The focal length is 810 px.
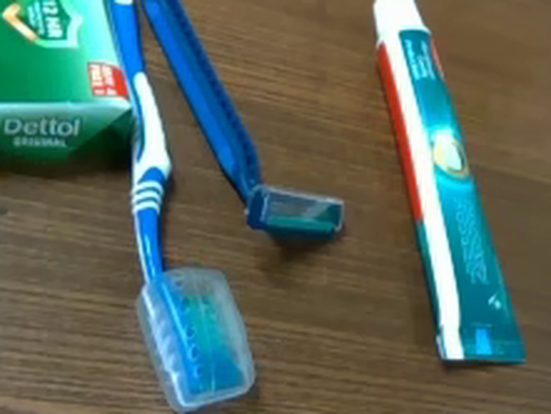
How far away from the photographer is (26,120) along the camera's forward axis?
21.8 centimetres

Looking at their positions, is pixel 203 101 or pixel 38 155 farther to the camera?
pixel 203 101

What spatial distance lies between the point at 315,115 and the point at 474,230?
2.73 inches

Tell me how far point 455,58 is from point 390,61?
53 millimetres

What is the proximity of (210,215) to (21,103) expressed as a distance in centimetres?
6.5

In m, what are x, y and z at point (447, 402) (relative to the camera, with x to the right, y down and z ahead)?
(0.052, 0.059, 0.241)

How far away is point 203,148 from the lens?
0.26m

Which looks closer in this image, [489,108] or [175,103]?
[175,103]

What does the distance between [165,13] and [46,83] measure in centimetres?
7.1

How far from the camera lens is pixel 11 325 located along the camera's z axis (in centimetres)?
20.9

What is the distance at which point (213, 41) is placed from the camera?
29.0 cm

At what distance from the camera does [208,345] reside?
21.1 cm

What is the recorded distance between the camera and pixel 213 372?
0.21 metres

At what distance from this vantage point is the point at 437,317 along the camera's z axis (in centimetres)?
24.8

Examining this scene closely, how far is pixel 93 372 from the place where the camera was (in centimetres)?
20.9

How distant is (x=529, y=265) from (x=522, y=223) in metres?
0.02

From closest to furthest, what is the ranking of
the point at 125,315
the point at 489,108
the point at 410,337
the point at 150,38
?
the point at 125,315
the point at 410,337
the point at 150,38
the point at 489,108

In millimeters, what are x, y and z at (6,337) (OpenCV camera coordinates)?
(-68, 33, 206)

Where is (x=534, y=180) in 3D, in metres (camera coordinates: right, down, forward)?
(0.099, -0.010, 0.309)

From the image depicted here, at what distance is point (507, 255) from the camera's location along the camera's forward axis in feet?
0.93

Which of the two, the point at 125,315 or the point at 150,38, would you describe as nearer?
the point at 125,315

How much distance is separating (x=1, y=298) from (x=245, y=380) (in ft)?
0.22

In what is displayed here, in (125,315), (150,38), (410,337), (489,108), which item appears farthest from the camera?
(489,108)
